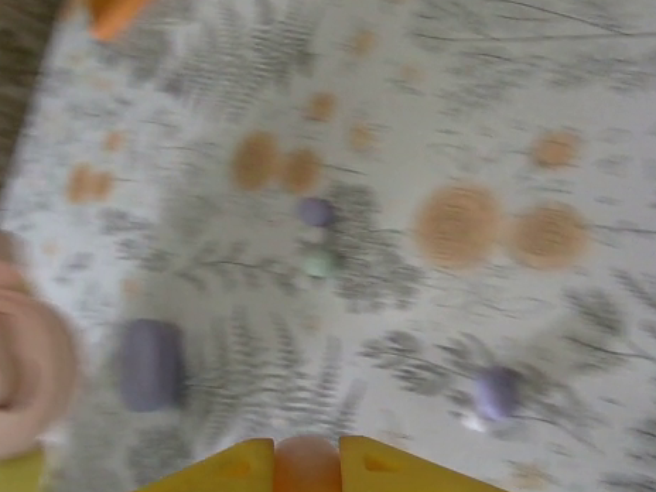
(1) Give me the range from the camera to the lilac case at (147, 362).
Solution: 13 in
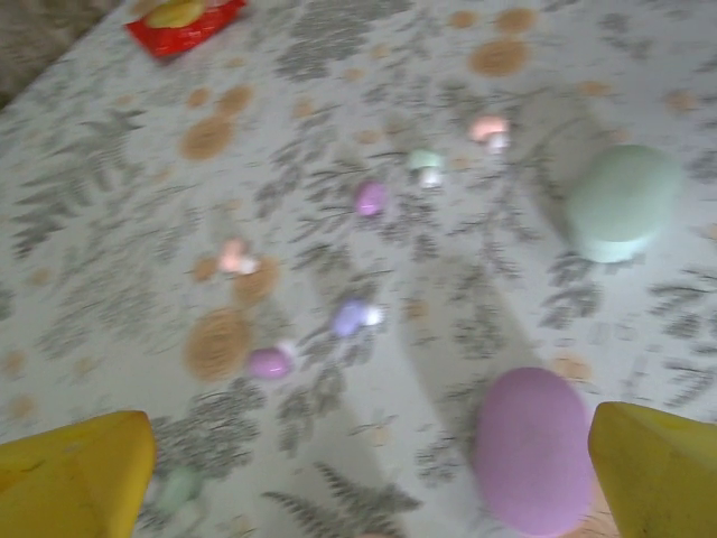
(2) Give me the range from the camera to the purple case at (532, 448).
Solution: 6 in
